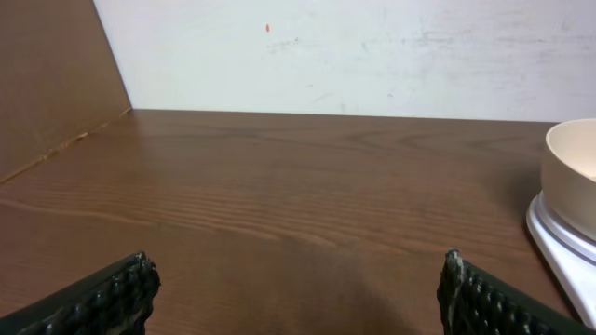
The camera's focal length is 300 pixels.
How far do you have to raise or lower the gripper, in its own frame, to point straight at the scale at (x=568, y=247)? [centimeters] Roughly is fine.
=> Move 11 centimeters down.
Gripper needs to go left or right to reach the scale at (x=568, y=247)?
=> Right, judging by the image.
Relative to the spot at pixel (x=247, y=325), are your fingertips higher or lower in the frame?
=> The fingertips are higher in the frame.
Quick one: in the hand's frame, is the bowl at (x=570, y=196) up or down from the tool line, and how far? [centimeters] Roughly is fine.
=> Shift 6 centimeters down.
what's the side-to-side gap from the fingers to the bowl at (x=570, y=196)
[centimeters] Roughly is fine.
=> It comes to 23 centimeters right.
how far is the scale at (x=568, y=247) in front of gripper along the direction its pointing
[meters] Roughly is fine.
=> Roughly 0.14 meters ahead of the tips.
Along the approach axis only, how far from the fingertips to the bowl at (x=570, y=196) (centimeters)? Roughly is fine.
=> 15 centimeters more.
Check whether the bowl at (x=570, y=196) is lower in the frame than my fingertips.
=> No.
